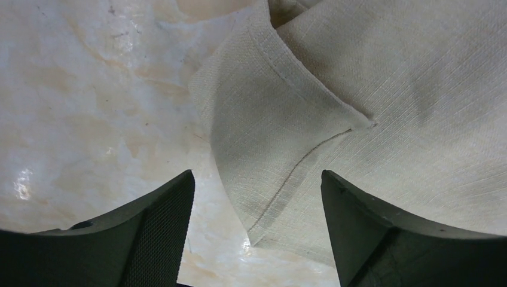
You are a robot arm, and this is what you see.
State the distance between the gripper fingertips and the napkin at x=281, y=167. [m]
~0.027 metres
